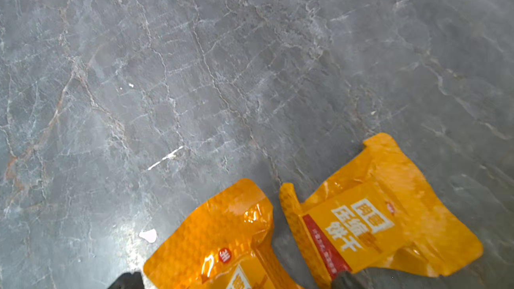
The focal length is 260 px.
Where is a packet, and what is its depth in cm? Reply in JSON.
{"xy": [376, 219], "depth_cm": 12.8}
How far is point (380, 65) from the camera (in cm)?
17.1
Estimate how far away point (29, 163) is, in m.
0.183
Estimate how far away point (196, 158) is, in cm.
16.8
